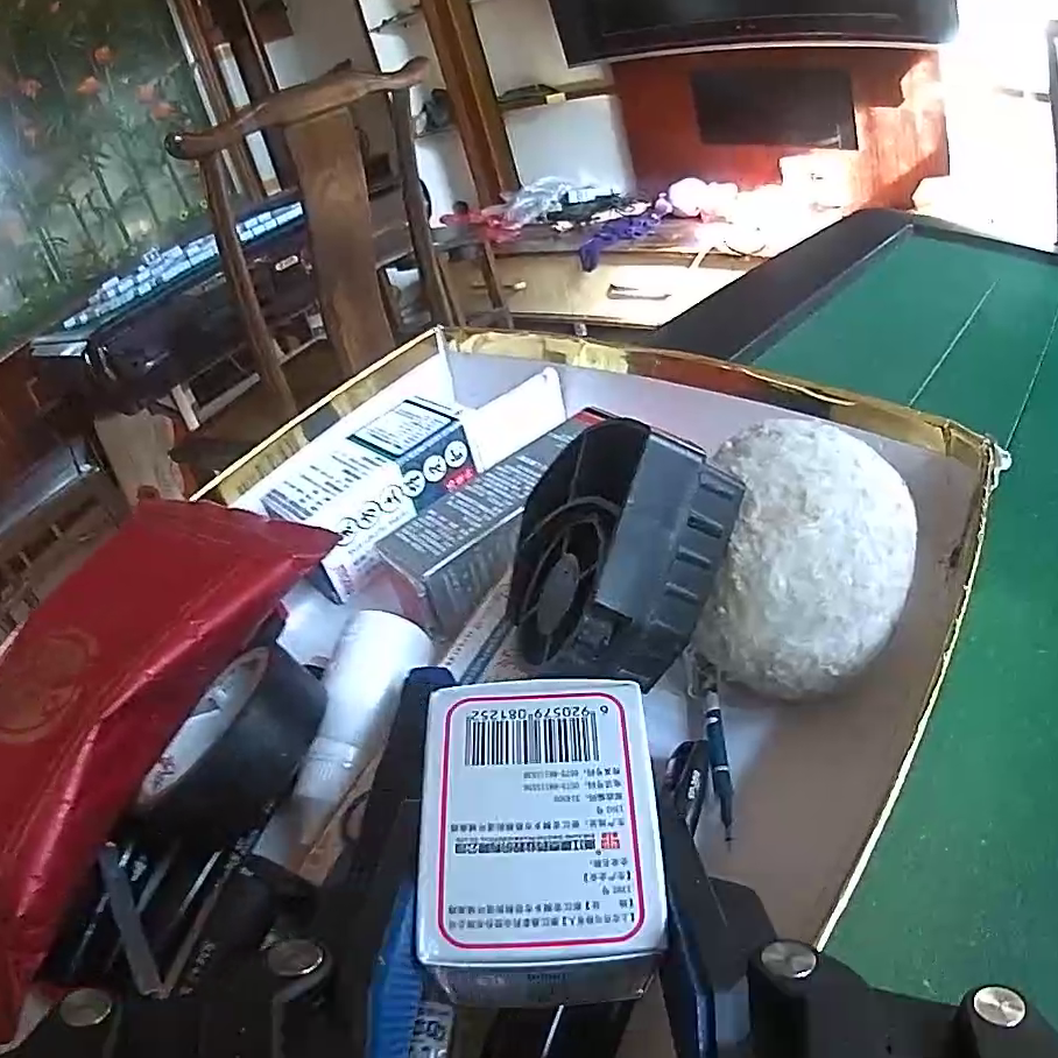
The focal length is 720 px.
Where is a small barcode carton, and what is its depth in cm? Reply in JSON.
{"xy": [540, 895], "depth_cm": 9.3}
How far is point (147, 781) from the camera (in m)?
0.160
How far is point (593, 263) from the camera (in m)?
1.980
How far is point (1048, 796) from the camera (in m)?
0.147
